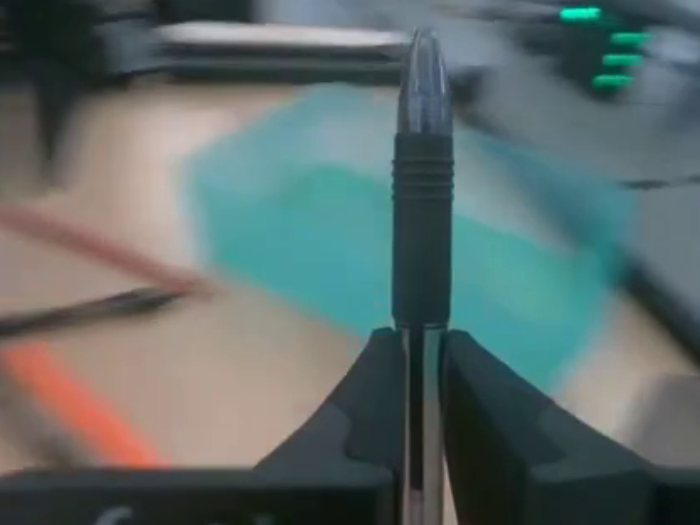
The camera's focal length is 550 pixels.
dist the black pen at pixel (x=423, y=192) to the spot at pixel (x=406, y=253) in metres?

0.011

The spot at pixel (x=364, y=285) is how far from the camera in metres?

0.359

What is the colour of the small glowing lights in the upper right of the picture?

Bright green

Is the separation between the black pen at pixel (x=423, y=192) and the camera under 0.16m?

Yes.

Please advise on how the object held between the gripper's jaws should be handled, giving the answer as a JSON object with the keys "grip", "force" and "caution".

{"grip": "Hold it by the barrel, with the jaws closed evenly on both sides", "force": "Gentle but firm, so that it neither slips nor cracks", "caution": "Avoid knocking or pressing the tapered tip against other objects"}

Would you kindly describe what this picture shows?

A gripper with dark jaws holds a pen upright with its tapered tip pointing up, above a blurred beige surface on which a flat item and several long, thin objects are lying.

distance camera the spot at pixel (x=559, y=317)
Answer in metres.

0.369

